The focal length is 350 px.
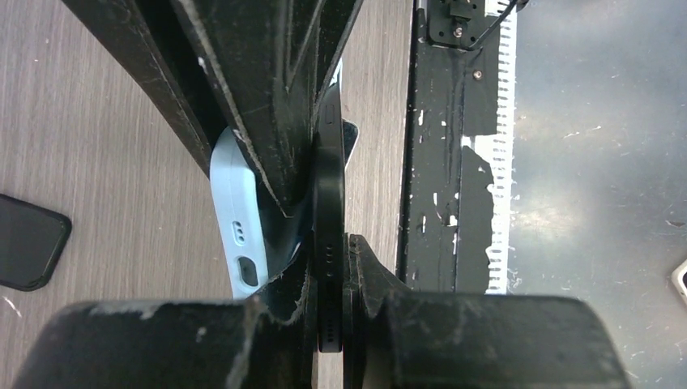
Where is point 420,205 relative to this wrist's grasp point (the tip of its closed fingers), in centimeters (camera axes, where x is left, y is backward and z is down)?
(-9.1, -25.4, -0.7)

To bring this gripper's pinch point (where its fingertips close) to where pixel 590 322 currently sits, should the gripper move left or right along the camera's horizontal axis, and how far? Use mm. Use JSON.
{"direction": "right", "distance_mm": 27}

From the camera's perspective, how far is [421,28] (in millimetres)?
411

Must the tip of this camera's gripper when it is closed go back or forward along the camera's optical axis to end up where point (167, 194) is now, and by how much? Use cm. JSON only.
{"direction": "forward", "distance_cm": 20.6}

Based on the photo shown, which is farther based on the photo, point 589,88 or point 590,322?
point 589,88

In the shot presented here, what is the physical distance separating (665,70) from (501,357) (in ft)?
2.080

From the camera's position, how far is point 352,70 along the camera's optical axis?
0.395 meters

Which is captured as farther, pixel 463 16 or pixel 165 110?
pixel 463 16

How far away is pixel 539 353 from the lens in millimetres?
31

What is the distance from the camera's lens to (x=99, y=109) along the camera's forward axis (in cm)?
34.7

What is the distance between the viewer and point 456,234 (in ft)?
1.339

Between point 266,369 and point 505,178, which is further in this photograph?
point 505,178

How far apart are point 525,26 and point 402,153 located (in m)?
0.231

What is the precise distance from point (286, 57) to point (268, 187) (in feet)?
0.113

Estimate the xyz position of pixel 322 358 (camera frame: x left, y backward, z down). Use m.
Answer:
(0.022, -0.378, 0.177)

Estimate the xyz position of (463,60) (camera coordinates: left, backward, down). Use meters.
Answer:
(-0.144, -0.417, -0.162)

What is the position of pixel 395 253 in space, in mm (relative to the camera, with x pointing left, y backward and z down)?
(-59, -396, 65)

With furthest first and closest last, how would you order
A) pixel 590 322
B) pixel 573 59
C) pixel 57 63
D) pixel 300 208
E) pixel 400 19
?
1. pixel 573 59
2. pixel 400 19
3. pixel 57 63
4. pixel 300 208
5. pixel 590 322

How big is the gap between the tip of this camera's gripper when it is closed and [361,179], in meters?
0.247

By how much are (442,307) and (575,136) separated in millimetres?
504

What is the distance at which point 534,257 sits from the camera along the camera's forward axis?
424 mm

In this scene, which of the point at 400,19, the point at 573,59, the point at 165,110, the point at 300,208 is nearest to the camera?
the point at 165,110

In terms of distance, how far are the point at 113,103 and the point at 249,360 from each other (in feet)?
1.314

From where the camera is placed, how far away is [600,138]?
0.447 meters

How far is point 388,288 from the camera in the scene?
8.6 cm

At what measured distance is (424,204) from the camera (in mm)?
404

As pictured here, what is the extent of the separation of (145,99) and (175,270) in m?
0.177
